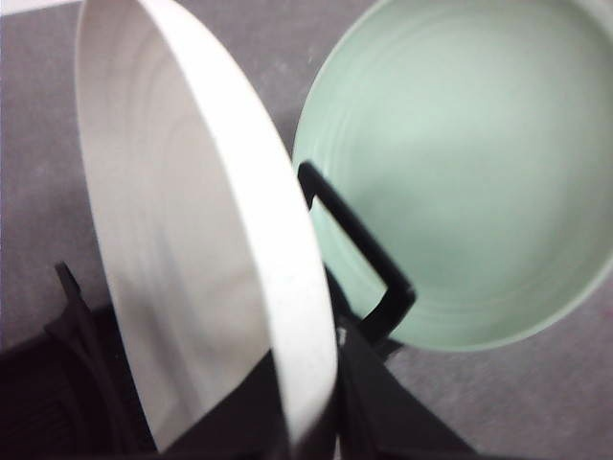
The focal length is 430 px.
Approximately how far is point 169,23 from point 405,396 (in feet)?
0.280

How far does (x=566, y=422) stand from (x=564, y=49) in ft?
0.716

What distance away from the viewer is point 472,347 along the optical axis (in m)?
0.232

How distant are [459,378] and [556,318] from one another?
0.096 metres

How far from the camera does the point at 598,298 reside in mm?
324

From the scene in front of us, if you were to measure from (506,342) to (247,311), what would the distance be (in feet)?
0.455

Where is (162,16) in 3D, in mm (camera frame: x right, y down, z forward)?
(-30, -41, 84)

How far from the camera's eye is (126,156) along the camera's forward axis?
0.203 meters

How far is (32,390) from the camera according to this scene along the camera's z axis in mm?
243

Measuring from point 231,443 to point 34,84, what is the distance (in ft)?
1.408

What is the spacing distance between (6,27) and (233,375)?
46.1 centimetres

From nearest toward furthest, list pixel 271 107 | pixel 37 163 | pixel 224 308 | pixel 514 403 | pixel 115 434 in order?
pixel 224 308, pixel 115 434, pixel 514 403, pixel 37 163, pixel 271 107

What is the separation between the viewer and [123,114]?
18.8cm

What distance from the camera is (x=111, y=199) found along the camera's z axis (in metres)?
0.222

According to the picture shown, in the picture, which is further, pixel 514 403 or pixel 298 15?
pixel 298 15

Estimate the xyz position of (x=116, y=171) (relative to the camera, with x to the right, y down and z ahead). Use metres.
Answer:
(-0.098, -0.028, 0.212)

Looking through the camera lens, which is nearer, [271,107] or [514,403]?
[514,403]

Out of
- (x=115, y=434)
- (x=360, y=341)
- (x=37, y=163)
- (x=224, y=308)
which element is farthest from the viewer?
(x=37, y=163)

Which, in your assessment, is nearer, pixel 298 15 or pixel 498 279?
pixel 498 279

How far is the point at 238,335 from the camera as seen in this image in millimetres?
164

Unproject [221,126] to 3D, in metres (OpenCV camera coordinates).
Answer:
(-0.016, -0.018, 0.074)

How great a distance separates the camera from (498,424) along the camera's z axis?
268 mm

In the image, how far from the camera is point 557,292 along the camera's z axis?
21.1 cm
